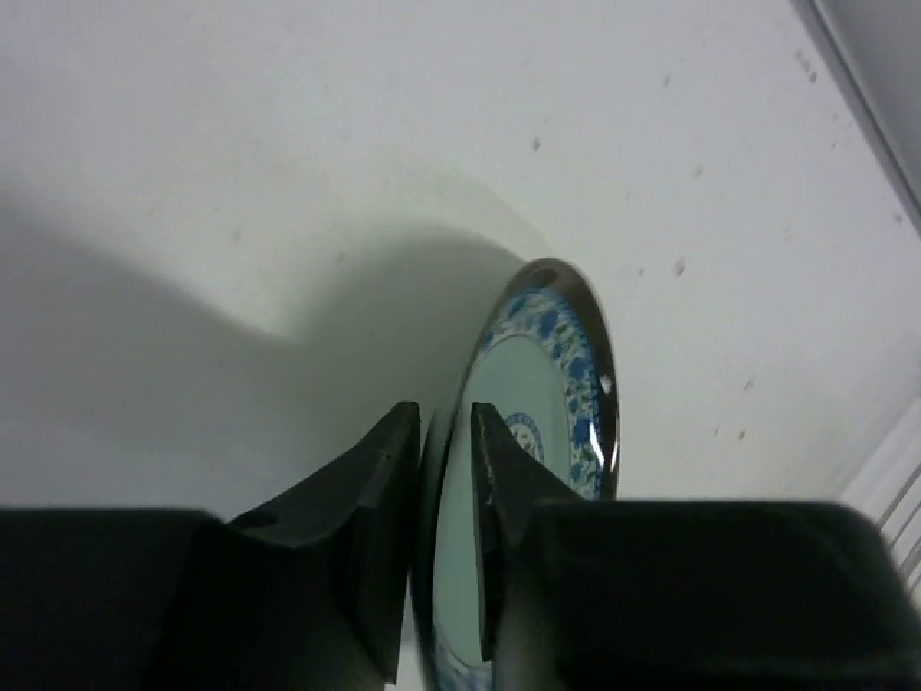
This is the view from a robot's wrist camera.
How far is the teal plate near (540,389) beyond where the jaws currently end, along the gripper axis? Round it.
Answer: 3 centimetres
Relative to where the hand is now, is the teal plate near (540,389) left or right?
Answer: right
